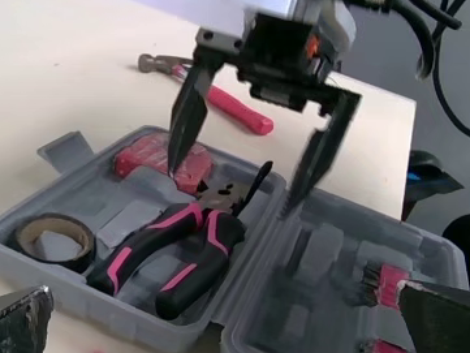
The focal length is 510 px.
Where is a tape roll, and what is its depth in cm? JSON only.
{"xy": [51, 223], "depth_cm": 26.9}
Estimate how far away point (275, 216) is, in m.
0.334
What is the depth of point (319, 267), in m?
0.303
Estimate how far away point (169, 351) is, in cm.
23.1
